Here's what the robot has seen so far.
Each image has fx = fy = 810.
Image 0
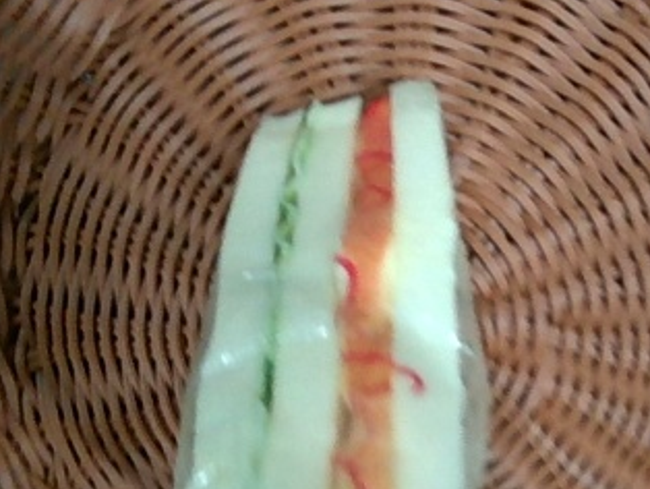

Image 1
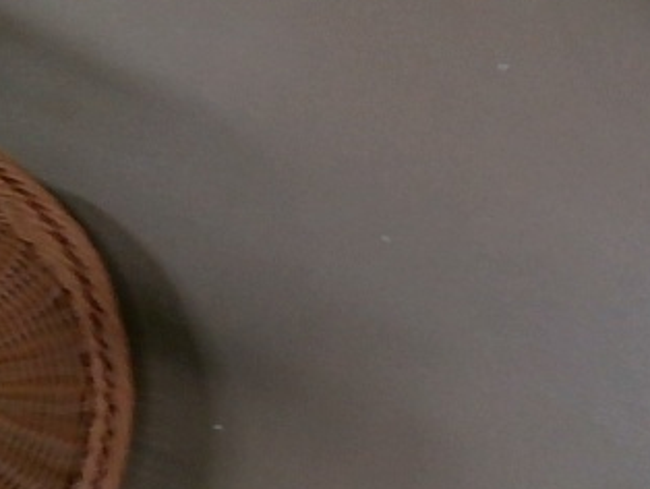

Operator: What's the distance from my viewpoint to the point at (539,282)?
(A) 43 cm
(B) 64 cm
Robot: A
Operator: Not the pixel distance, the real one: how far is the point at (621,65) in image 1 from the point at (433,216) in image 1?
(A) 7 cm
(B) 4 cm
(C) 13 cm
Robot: C
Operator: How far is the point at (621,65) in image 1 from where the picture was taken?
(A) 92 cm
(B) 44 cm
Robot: B
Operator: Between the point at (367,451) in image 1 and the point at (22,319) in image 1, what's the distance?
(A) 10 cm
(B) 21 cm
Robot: B
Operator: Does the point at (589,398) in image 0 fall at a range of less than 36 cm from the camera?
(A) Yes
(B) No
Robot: A
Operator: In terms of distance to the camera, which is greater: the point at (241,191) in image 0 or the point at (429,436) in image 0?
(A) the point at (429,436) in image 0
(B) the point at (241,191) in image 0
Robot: B
